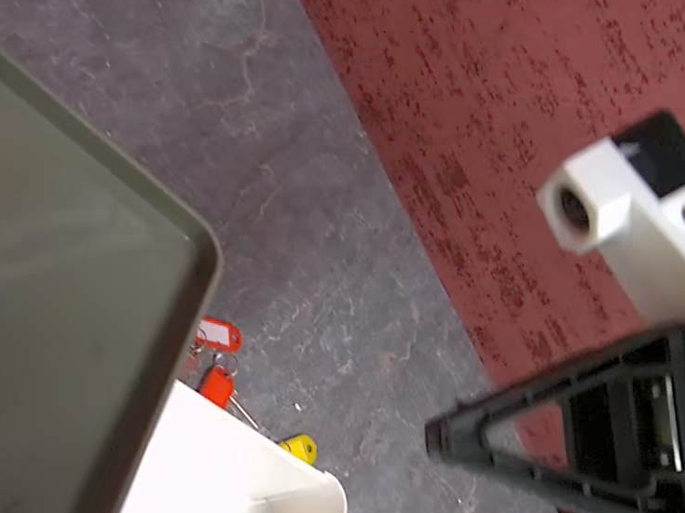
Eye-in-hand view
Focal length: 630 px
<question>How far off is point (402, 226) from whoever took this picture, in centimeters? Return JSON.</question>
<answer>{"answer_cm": 69.7}</answer>
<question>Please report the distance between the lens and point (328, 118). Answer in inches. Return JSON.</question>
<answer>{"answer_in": 26.9}</answer>
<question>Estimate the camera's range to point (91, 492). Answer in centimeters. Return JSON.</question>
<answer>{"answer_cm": 13.8}</answer>
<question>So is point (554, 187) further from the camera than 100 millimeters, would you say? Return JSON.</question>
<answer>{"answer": true}</answer>
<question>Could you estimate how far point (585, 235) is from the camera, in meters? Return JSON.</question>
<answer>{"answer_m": 0.282}</answer>
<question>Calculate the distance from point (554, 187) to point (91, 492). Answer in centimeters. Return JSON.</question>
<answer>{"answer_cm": 21.8}</answer>
